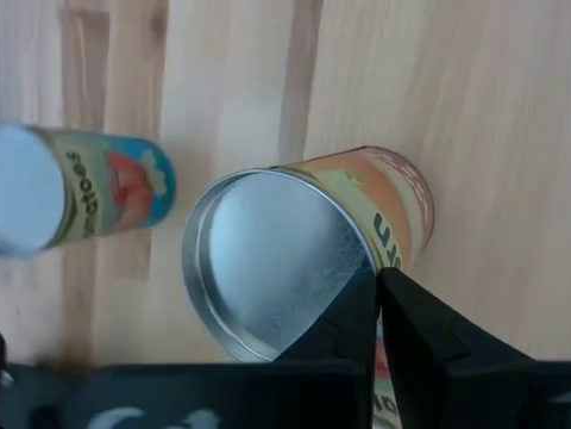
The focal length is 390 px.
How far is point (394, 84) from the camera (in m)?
0.208
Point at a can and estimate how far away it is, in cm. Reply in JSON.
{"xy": [58, 185], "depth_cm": 18.3}
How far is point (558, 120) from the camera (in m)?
0.199
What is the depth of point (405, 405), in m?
0.082
